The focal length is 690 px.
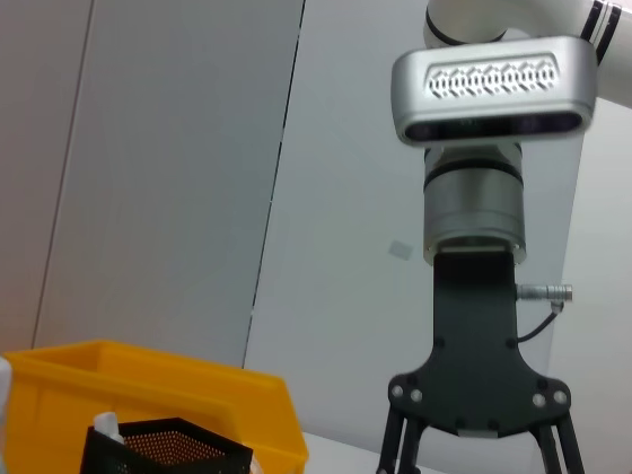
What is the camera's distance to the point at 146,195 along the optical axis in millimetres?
724

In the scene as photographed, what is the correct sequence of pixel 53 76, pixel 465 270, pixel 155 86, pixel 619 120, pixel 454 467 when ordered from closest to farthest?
pixel 465 270 → pixel 53 76 → pixel 155 86 → pixel 454 467 → pixel 619 120

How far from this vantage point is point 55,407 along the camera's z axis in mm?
507

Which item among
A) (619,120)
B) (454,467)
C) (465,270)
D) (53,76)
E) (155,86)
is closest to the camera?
(465,270)

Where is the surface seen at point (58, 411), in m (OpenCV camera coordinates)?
(-0.190, 0.129, 0.507)

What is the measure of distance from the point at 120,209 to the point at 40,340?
0.150 metres

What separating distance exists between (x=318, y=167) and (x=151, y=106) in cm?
30.9

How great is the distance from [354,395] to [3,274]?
508mm

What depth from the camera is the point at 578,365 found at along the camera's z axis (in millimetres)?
2545

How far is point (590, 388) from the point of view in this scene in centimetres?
253.8

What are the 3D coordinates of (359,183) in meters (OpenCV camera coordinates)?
(0.060, -0.074, 0.944)

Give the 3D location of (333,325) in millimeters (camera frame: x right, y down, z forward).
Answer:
(24, 122, 942)

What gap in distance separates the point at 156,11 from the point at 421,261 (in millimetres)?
450

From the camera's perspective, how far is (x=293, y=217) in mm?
971

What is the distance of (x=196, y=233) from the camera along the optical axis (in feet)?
2.695

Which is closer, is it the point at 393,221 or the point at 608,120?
the point at 393,221

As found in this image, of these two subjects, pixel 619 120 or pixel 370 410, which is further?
pixel 619 120

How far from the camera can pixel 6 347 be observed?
57.9cm

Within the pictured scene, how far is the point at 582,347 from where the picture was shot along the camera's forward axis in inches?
99.88

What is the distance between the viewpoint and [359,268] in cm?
93.6

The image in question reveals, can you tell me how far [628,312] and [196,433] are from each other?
2.352 meters

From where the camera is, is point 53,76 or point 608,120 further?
point 608,120

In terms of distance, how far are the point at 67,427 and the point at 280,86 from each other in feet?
1.942
